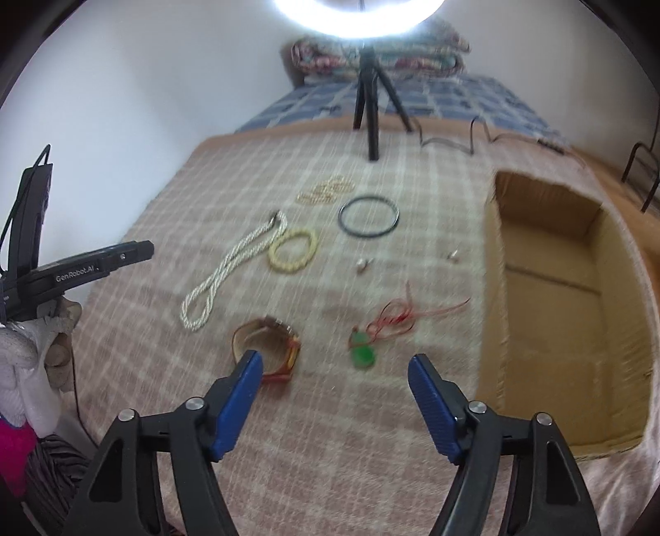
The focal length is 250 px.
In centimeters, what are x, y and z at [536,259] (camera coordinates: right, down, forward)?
(21.3, -2.8, 20.1)

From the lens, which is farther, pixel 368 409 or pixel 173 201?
pixel 173 201

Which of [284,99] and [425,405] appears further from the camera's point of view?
[284,99]

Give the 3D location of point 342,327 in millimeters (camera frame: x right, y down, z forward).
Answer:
(8, 35, 216)

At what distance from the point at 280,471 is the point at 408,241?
245 millimetres

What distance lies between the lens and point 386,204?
29.3cm

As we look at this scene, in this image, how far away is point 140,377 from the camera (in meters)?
0.221

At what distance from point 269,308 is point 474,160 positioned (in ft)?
1.239

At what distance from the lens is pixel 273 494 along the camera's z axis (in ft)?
0.475

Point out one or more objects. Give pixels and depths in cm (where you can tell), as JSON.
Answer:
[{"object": "pendant", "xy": [363, 350], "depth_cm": 20.1}, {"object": "watch", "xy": [269, 350], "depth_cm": 21.5}, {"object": "open cardboard box", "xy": [569, 305]}]

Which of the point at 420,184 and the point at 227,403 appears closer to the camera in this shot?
the point at 227,403

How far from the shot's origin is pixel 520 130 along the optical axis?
41.0cm

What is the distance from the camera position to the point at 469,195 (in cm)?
28.0

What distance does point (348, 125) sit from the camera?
0.454 metres

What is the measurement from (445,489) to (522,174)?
0.987ft

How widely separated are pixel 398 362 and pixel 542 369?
12.9cm

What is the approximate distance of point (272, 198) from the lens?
34.4 centimetres

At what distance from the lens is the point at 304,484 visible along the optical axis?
148mm
